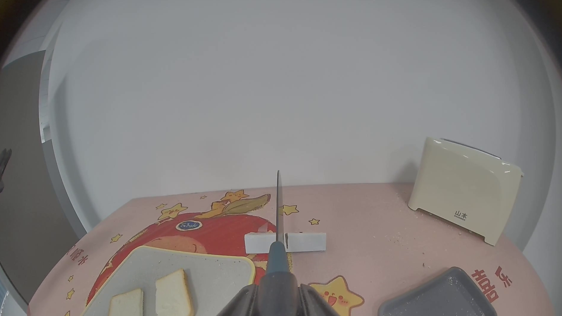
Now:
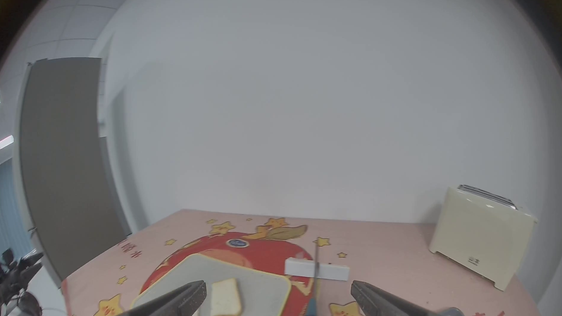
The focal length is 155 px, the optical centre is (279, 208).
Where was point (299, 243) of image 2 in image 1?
[262, 214]
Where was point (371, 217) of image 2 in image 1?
[341, 179]
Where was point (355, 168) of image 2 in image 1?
[319, 123]
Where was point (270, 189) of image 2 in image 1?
[223, 159]
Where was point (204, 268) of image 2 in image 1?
[149, 263]
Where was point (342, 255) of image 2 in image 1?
[315, 221]
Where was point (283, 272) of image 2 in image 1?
[243, 253]
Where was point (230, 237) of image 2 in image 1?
[181, 220]
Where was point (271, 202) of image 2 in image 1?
[226, 173]
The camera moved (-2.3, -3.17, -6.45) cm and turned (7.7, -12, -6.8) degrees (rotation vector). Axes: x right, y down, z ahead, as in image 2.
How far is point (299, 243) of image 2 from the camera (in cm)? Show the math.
Same point in image 1: (262, 214)
Lens distortion: small
Without the rotation = (262, 214) rotated by (-7.7, 12, 6.8) degrees = (293, 235)
Parallax in y = 235 - 243 = -8 px, too small to triangulate
Depth by eye ≈ 37.6 cm
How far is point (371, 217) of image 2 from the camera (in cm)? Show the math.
Same point in image 1: (341, 179)
Lens distortion: too large to triangulate
Depth by eye ≈ 44.5 cm
